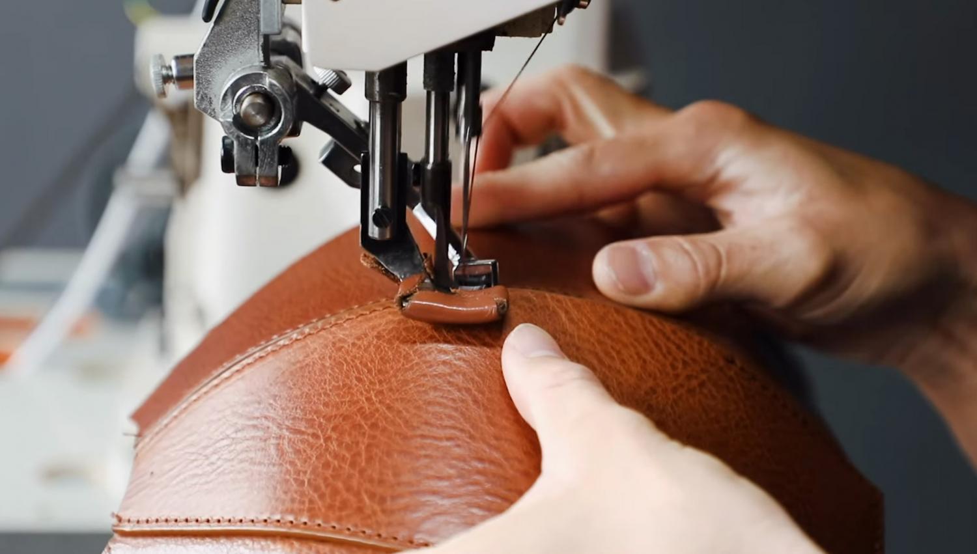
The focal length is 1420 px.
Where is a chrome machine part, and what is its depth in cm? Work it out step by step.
Location: (439, 162)
Opposite edges: (437, 53), (441, 288)
Span in the image = sqrt((441 - 437)**2 + (288 - 53)**2) = 235 px
Actual span ~ 6.6 cm
Distance = focal length * actual span / span in the image = 1420 * 6.6 / 235 = 39.9 cm
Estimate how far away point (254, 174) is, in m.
0.391
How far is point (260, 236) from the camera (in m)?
0.591
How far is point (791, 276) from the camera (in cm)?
47.6
